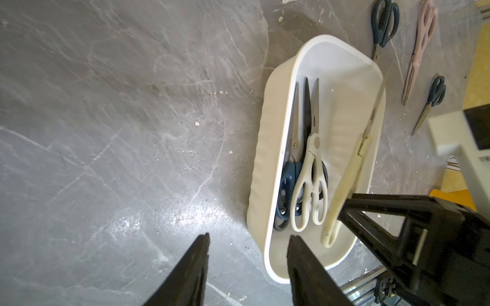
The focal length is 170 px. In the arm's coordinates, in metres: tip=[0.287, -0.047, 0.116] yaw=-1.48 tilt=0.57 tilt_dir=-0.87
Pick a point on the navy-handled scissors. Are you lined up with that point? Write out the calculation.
Navy-handled scissors: pixel (380, 20)
Spot straight below the gripper: (201, 182)
Gap right in the picture ≈ 0.317 m
Gap up in the picture ≈ 0.222 m
Picture right, in the arm's axes = (cos(yaw), sin(yaw)) = (cos(-1.48), sin(-1.48)) = (0.091, -0.996)
Picture up, in the arm's axes = (-sin(yaw), cos(yaw)) = (0.996, 0.091)
Move = gap right × picture right + gap up × picture up = 0.317 × (0.091, -0.996) + 0.222 × (0.996, 0.091) = (0.250, -0.296) m
New position = tip + move = (0.287, -0.047) + (0.250, -0.296) = (0.537, -0.343) m
Length of the move = √(0.250² + (-0.296)²) = 0.387 m
Lined up (within 0.02 m)? 0.387 ≥ 0.02, so no
